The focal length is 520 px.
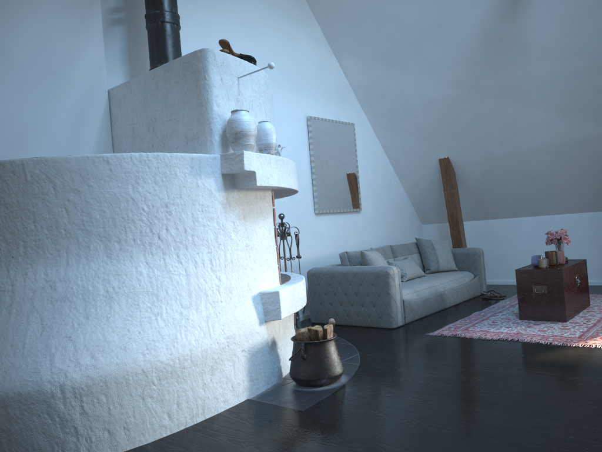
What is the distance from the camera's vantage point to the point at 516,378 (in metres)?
3.31

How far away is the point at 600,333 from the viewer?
4.26 m

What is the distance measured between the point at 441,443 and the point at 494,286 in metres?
5.37

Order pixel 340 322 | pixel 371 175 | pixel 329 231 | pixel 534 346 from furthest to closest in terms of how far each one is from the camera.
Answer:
pixel 371 175 → pixel 329 231 → pixel 340 322 → pixel 534 346

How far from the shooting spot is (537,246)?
724 centimetres

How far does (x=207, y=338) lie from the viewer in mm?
3126

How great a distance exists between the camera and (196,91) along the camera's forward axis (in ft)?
11.5

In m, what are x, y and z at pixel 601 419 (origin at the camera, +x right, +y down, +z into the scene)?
(1.49, 0.96, 2.58)

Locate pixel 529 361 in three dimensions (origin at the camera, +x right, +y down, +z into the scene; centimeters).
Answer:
(160, 95, 366)

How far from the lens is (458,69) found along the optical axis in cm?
620

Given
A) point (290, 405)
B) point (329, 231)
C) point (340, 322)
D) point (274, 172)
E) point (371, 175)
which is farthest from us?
point (371, 175)

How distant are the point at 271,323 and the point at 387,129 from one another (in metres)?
4.40

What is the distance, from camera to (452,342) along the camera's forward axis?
172 inches

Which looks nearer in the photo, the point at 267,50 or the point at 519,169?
the point at 267,50

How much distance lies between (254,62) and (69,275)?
203 cm

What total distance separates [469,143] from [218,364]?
16.4 feet

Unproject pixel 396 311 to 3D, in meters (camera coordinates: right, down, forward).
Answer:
(0.94, 0.84, 5.16)

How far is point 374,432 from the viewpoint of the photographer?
8.70 ft

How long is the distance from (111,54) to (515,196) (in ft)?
17.7

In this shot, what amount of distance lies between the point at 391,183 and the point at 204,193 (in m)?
4.84

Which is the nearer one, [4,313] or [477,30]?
[4,313]

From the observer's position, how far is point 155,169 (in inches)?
123
